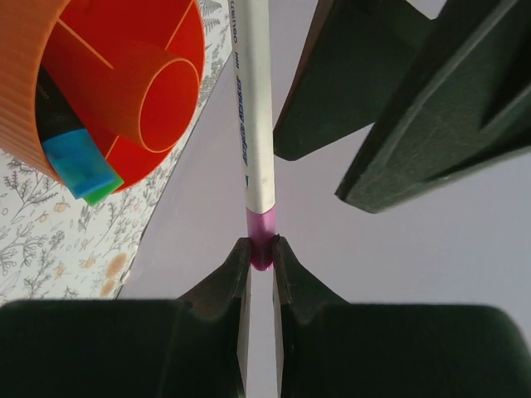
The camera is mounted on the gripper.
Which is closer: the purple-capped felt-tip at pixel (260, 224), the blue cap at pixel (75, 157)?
The purple-capped felt-tip.

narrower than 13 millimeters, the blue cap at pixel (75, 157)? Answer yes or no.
No.

